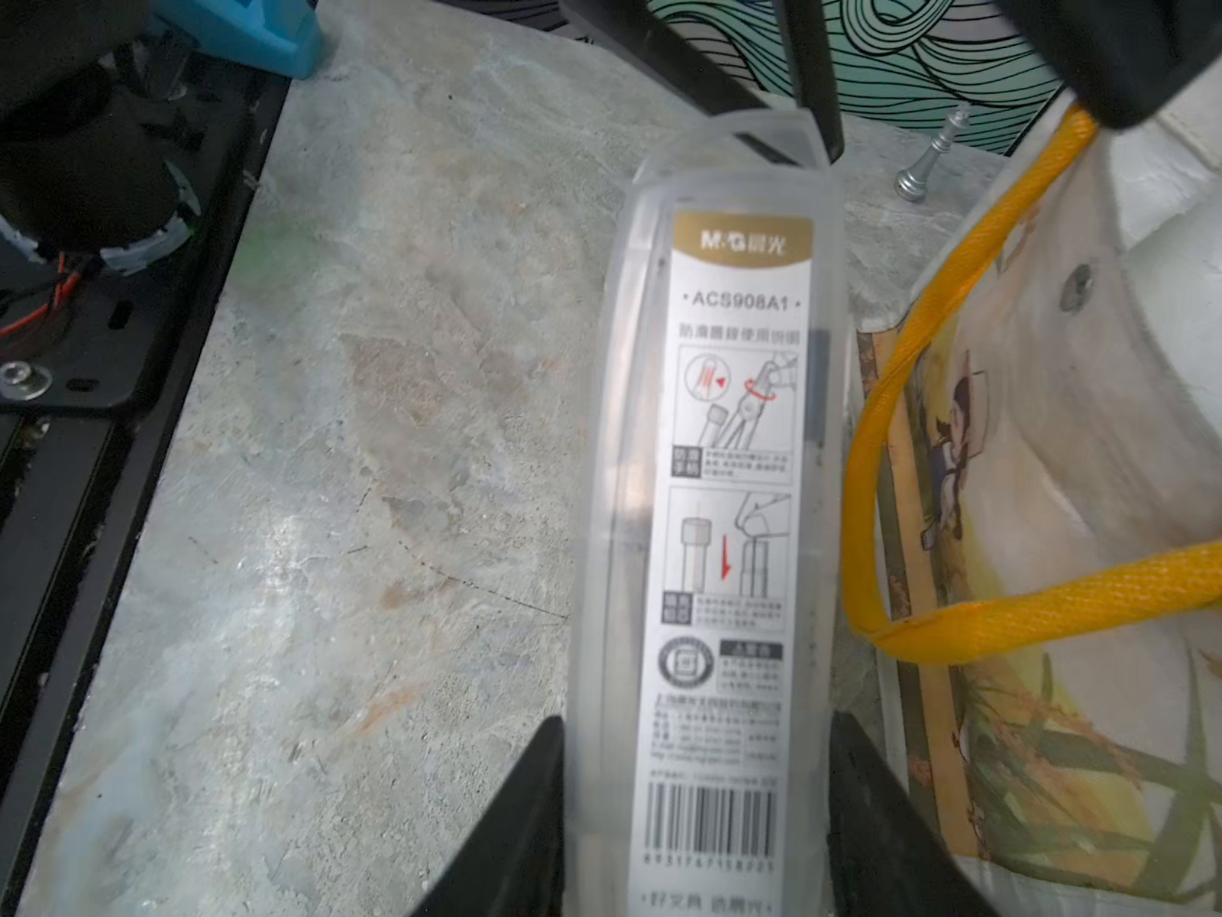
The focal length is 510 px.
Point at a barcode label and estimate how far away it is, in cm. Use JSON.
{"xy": [702, 819], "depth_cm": 6.7}
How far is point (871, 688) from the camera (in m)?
0.284
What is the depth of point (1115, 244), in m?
0.141
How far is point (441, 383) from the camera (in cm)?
27.9
